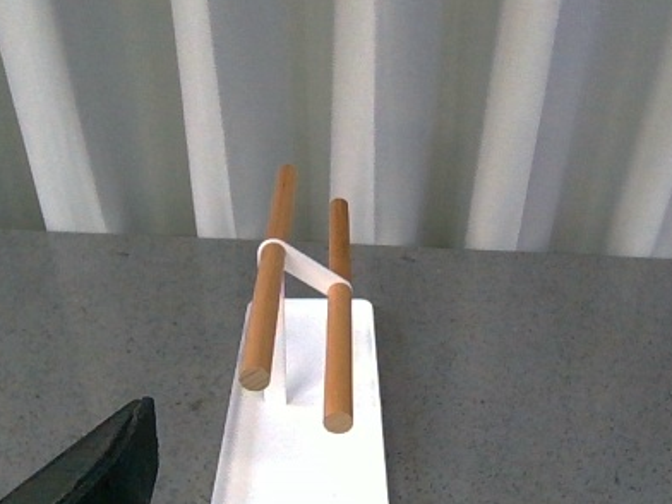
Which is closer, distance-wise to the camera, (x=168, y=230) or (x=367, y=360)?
(x=367, y=360)

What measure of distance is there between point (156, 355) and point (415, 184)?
0.306 m

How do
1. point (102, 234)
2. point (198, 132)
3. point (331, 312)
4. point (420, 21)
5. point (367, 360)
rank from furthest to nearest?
point (102, 234) > point (198, 132) > point (420, 21) > point (367, 360) > point (331, 312)

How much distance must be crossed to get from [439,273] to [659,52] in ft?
0.952

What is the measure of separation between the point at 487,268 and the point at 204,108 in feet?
1.030

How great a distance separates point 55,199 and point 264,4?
0.971 feet

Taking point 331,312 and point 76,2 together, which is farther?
point 76,2

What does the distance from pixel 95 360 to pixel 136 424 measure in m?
0.485

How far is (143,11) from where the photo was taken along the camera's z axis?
0.642 m

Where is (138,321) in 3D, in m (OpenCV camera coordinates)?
(-0.169, 0.060, 0.592)

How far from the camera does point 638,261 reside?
2.316 ft

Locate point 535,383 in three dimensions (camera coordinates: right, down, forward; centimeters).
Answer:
(15.7, 10.3, 52.8)

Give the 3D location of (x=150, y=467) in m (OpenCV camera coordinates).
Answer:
(-0.027, 0.031, 0.098)

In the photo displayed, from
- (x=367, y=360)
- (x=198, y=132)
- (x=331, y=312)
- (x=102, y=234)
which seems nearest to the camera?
(x=331, y=312)

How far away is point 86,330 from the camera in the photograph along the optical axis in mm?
579

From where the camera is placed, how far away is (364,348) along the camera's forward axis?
21.87 inches

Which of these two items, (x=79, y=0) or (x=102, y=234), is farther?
(x=102, y=234)

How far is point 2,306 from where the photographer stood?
608mm

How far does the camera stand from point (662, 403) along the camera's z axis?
1.668 ft

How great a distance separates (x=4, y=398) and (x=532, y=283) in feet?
1.534

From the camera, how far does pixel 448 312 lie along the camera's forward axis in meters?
0.611

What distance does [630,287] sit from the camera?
2.165ft

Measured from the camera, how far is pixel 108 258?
2.243ft
